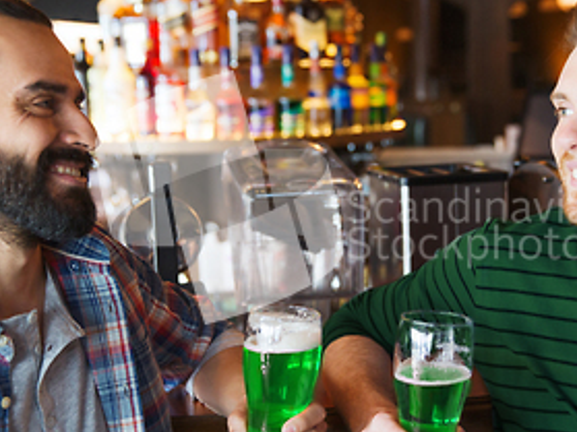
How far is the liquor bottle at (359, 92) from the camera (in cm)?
346.1
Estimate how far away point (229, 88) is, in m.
2.699
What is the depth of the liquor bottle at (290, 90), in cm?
307.2
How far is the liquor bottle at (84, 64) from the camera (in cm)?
279.9
